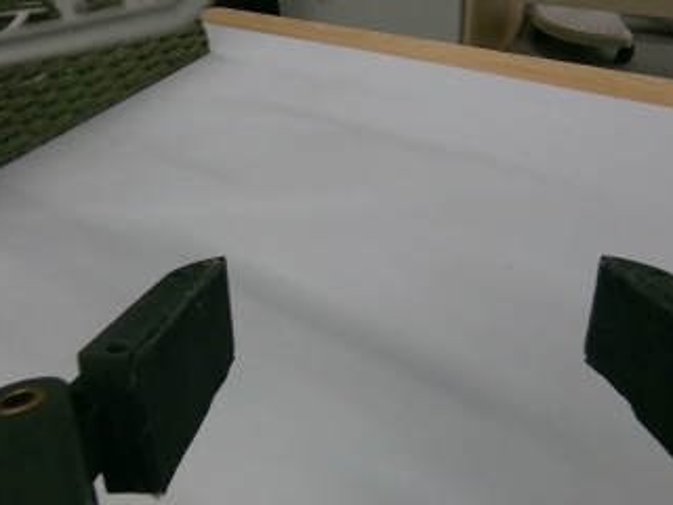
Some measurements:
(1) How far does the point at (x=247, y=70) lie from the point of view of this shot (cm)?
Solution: ~48.3 centimeters.
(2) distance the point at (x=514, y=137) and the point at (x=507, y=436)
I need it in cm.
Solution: ~23.4 centimeters.
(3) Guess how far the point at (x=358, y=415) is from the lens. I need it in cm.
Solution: ~20.9 centimeters.
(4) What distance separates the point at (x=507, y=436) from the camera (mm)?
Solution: ~192 millimeters.
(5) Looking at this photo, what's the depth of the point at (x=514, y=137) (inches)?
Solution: ~13.5 inches.
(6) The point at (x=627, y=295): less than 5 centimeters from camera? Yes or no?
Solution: No.
